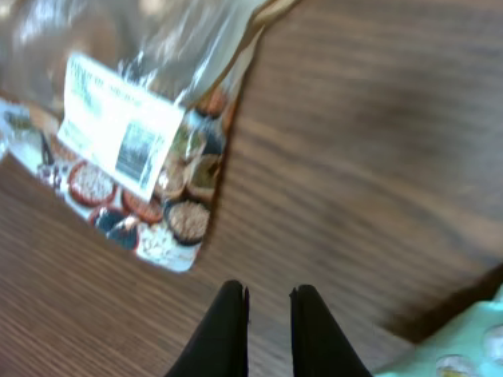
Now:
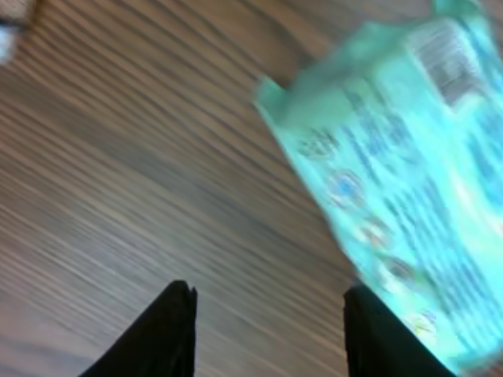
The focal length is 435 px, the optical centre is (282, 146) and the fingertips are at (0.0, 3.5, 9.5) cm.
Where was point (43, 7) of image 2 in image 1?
[215, 221]
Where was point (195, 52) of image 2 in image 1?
[348, 243]
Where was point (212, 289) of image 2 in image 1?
out of view
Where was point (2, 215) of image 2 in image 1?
out of view
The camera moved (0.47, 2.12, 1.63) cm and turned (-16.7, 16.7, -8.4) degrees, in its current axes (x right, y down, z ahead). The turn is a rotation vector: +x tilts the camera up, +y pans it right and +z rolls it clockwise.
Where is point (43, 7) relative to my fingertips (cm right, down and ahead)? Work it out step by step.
In image 1: (215, 221)
Lens distortion: small
Without the rotation = (215, 221) rotated by (16.7, -16.7, 8.4) degrees = (73, 72)
Parallax in y = 72 - 7 = 65 px
Pixels from centre = 72 - 146 = -74 px
Depth = (focal length · move down - pixels from centre · move ahead) / parallax = (435 · 2.12 - (-74) · 1.63) / 65 = (922.2 - (-120.62)) / 65 = 1042.82 / 65 = 16.0 cm
Right of the camera = (x - centre x) · depth / focal length = (43 - 282) · 16.0 / 435 = -8.8 cm
Down from the camera = (y - centre y) · depth / focal length = (7 - 146) · 16.0 / 435 = -5.1 cm
Offset = (right, down, depth) - fingertips = (-8.8, -5.1, 16.0) - (0.0, 3.5, 9.5) = (-8.8, -8.6, 6.5) cm
If I closed now, would that point be between the fingertips? no
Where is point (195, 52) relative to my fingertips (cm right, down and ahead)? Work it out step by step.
In image 1: (348, 243)
Lens distortion: small
Without the rotation = (348, 243) rotated by (16.7, -16.7, 8.4) degrees = (214, 113)
Parallax in y = 113 - 52 = 61 px
Pixels from centre = 113 - 146 = -33 px
Depth = (focal length · move down - pixels from centre · move ahead) / parallax = (435 · 2.12 - (-33) · 1.63) / 61 = (922.2 - (-53.79)) / 61 = 975.99 / 61 = 16.0 cm
Right of the camera = (x - centre x) · depth / focal length = (195 - 282) · 16.0 / 435 = -3.2 cm
Down from the camera = (y - centre y) · depth / focal length = (52 - 146) · 16.0 / 435 = -3.5 cm
Offset = (right, down, depth) - fingertips = (-3.2, -3.5, 16.0) - (0.0, 3.5, 9.5) = (-3.2, -7.0, 6.5) cm
If I closed now, would that point be between the fingertips? no
